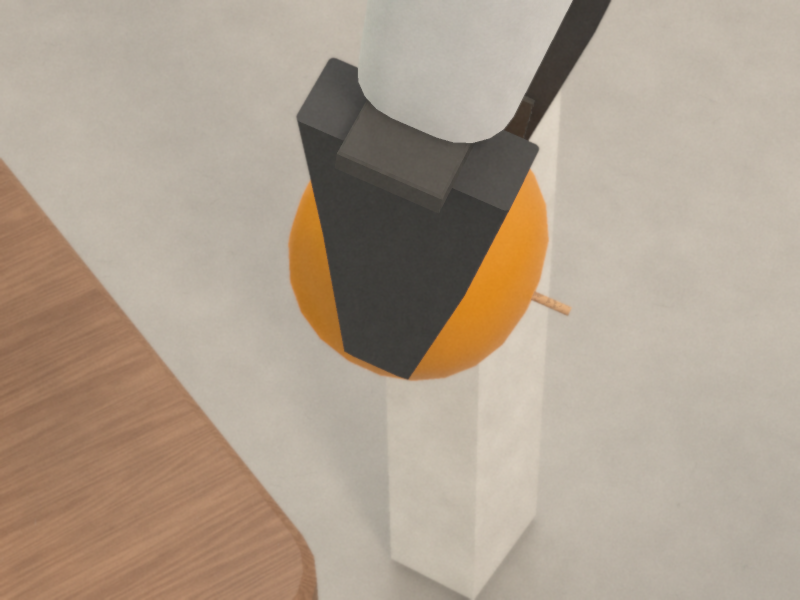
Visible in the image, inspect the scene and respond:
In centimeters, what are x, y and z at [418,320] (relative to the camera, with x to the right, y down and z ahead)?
(0.4, 0.5, 44.5)

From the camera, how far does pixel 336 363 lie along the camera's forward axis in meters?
1.590

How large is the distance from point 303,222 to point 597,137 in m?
1.310

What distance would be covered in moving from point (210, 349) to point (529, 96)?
112.8cm

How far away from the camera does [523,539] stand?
146.7 centimetres

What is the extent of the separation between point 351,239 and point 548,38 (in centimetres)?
7.2

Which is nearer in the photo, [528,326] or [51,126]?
[528,326]

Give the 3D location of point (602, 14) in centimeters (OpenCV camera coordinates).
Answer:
(4.7, -6.6, 45.6)

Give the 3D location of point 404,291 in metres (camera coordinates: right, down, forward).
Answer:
(0.001, -0.002, 0.436)

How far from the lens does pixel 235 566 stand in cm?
89.0

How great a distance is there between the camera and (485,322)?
1.573ft

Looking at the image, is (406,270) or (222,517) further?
(222,517)

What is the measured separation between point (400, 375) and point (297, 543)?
0.435 meters

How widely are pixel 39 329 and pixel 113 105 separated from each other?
0.846m

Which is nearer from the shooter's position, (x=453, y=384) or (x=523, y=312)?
(x=523, y=312)

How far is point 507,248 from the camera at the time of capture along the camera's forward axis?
18.73 inches

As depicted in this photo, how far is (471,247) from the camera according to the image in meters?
0.397

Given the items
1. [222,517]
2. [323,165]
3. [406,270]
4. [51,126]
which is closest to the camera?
[323,165]

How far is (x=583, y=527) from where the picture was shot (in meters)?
1.474

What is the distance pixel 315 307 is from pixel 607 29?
1432mm

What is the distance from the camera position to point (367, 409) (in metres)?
1.556

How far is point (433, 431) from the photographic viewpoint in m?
1.316

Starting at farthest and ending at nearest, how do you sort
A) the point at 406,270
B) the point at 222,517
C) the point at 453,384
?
1. the point at 453,384
2. the point at 222,517
3. the point at 406,270
